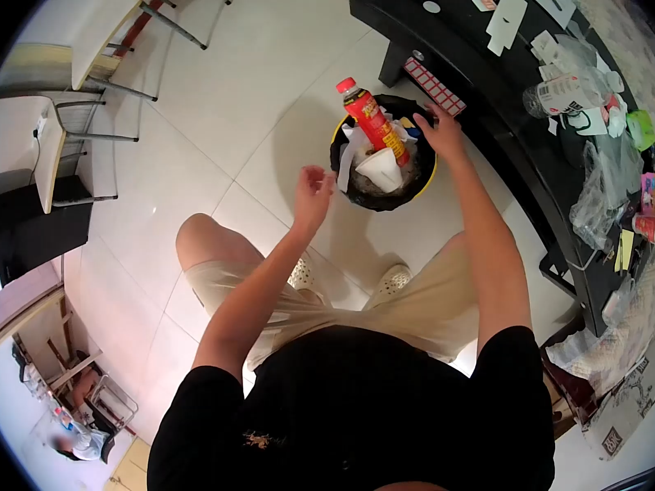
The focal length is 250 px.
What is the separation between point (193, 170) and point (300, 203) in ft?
2.100

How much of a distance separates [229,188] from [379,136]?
0.576m

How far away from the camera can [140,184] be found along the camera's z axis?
2.891ft

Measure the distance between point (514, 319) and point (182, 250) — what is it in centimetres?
61.1

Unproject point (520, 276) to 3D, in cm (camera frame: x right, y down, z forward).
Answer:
(29.4, 4.6, 29.7)

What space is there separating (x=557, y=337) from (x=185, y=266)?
150.7 cm

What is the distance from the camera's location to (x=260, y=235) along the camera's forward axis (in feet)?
2.808

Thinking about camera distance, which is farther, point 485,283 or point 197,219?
point 197,219

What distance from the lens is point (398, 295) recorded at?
55.8 centimetres

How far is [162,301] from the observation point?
1.068 metres

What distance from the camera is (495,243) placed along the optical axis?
0.325 meters

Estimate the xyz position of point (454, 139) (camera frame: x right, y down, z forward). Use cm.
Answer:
(23.7, -20.4, 39.9)

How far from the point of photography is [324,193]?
0.461 m

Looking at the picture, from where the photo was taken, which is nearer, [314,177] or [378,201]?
[314,177]

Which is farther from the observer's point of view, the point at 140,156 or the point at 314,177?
the point at 140,156

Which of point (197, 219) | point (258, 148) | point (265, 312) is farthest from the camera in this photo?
point (258, 148)

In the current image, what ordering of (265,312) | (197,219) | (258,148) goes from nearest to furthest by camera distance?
1. (265,312)
2. (197,219)
3. (258,148)

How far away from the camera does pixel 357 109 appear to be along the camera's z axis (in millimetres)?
443

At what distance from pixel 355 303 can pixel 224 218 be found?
0.570m

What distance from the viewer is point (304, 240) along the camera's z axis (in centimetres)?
44.5

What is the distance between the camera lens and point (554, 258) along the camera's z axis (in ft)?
2.242

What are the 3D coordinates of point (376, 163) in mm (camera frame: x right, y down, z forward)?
(103, -174, 505)

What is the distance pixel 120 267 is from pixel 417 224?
153.1 cm
